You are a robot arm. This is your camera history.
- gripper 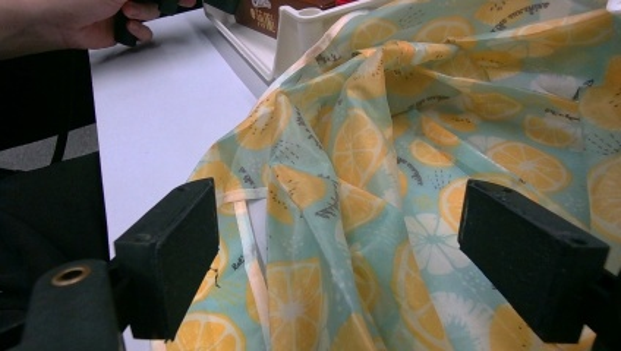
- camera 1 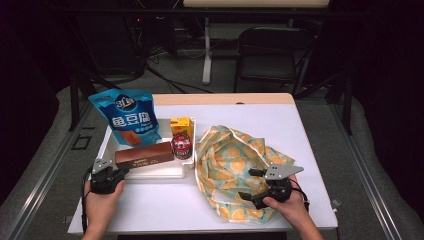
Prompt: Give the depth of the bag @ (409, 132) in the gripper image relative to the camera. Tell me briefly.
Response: I'd estimate 9.4 in.

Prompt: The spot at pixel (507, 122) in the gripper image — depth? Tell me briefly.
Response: I'd say 8.9 in.

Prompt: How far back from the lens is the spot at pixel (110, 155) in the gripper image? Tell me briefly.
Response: 10.2 in.

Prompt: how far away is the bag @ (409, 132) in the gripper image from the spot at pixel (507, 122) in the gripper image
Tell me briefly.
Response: The distance is about 2.7 in.

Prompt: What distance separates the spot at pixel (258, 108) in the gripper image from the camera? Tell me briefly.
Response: Around 8.4 in.

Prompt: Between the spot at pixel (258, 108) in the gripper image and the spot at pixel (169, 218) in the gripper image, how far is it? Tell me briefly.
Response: ~5.9 in

